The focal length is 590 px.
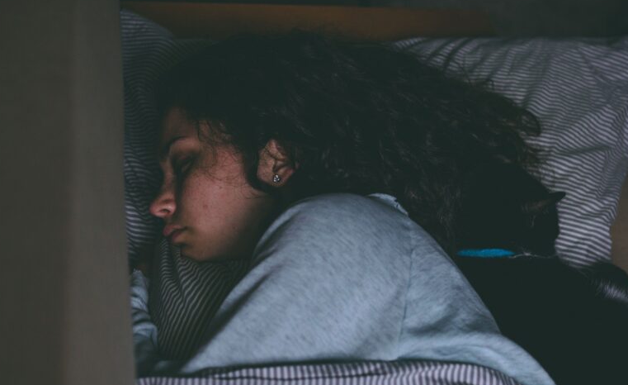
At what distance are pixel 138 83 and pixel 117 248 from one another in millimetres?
829

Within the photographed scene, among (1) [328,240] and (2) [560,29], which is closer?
(1) [328,240]

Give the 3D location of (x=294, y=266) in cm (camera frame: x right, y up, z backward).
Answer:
(-2, -8, -64)

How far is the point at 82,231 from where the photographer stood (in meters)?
0.31

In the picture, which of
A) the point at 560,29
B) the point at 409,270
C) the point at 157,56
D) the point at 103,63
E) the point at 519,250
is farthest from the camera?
the point at 560,29

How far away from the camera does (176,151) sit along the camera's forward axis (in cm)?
93

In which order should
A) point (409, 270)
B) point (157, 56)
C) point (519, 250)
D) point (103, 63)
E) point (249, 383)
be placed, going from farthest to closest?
1. point (157, 56)
2. point (519, 250)
3. point (409, 270)
4. point (249, 383)
5. point (103, 63)

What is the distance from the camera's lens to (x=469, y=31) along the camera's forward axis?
1.40 m

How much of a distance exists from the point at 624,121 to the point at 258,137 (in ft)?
2.47

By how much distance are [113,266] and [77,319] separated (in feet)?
0.27

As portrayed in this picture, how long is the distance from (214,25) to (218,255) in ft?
2.05

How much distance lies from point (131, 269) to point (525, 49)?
0.90 m

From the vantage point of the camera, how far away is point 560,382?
2.62 feet

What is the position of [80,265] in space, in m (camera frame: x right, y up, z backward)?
(-0.12, -0.04, -0.29)

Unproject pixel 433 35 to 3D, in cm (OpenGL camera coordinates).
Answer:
(28, 36, -138)

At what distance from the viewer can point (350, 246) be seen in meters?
0.67

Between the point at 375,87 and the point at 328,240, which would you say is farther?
the point at 375,87

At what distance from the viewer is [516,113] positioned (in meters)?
1.13

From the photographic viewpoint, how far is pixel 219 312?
2.13 feet

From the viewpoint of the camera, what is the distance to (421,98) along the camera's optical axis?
1042 mm

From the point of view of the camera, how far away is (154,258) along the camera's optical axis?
976 millimetres

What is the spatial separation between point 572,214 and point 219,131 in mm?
652
